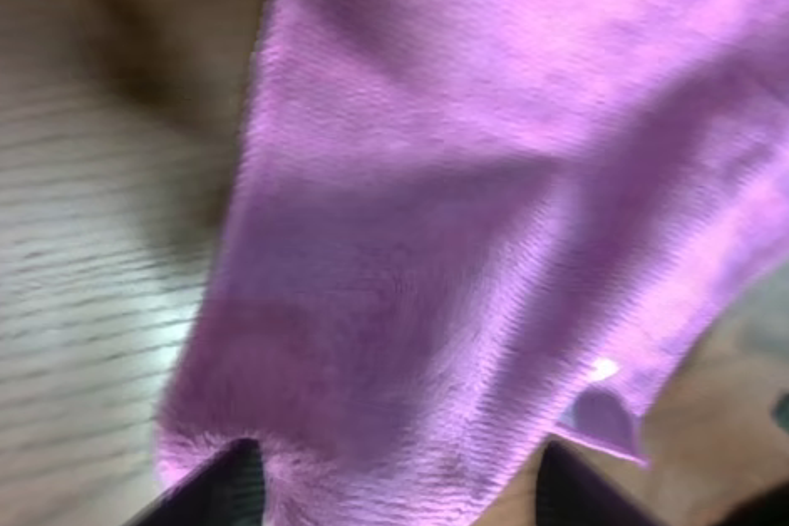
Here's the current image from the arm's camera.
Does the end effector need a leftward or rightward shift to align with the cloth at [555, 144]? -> It's right for the cloth at [555, 144].
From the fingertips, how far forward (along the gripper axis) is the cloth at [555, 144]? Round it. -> The cloth at [555, 144]: 0.11 metres.
